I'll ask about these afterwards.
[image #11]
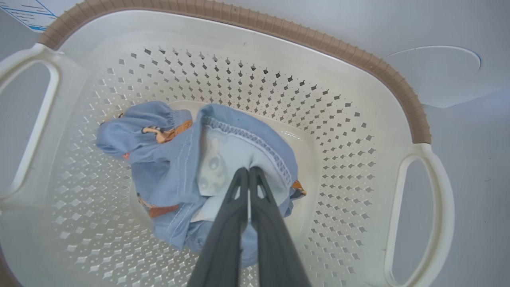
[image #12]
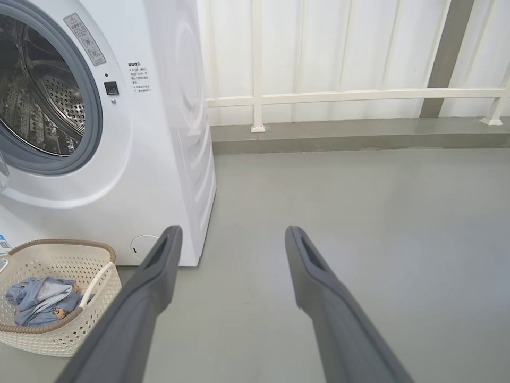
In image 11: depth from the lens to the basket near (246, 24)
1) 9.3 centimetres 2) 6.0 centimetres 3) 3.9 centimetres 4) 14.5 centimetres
4
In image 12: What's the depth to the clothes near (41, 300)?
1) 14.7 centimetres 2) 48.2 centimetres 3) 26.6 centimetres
2
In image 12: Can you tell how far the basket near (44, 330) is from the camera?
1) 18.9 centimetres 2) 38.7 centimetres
2
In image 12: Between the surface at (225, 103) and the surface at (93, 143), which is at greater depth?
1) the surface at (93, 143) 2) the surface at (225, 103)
2
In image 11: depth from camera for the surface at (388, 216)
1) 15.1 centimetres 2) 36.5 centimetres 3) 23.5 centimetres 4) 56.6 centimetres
1
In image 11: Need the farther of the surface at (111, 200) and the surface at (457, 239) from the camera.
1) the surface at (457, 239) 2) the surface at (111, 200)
1
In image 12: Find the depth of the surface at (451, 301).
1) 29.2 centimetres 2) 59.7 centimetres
2
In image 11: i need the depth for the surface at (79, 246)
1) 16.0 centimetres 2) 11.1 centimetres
1
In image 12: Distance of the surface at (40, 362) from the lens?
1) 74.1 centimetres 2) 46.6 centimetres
2
